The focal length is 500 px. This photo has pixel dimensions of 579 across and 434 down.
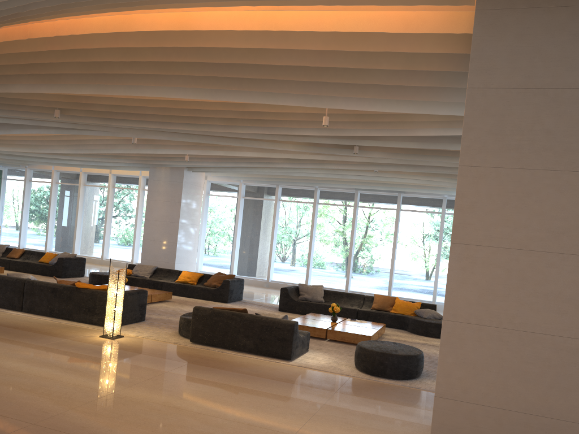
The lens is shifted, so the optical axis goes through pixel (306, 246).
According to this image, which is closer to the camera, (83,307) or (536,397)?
(536,397)

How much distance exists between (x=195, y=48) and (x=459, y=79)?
10.2 feet

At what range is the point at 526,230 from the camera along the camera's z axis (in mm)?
3870

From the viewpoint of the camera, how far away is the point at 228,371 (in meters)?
6.41

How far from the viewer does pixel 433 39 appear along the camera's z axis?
5.18m

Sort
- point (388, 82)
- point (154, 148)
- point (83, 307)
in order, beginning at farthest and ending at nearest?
point (154, 148), point (83, 307), point (388, 82)

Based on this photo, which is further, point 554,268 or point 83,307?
point 83,307

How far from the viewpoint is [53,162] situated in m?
17.1

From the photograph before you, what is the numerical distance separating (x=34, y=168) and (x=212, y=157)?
36.4 feet

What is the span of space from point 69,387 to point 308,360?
3.30 m

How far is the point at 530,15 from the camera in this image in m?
3.89

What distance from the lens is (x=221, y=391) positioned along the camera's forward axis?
219 inches

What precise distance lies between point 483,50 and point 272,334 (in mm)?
4709

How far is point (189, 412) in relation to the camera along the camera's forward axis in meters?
4.85

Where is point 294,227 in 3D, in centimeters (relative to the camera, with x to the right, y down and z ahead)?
(-43, -63, 1705)

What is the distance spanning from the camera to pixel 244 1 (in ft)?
15.5

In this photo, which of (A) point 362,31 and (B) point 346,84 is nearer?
(A) point 362,31

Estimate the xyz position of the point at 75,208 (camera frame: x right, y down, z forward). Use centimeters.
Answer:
(-917, -149, 1987)

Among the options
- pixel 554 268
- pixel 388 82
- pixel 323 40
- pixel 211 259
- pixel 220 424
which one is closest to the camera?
pixel 554 268

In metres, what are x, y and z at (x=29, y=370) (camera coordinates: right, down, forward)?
(-3.12, 1.40, 5.65)

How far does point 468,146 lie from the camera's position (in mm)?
4012

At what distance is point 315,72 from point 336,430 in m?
4.01

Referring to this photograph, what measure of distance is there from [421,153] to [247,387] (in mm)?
5711
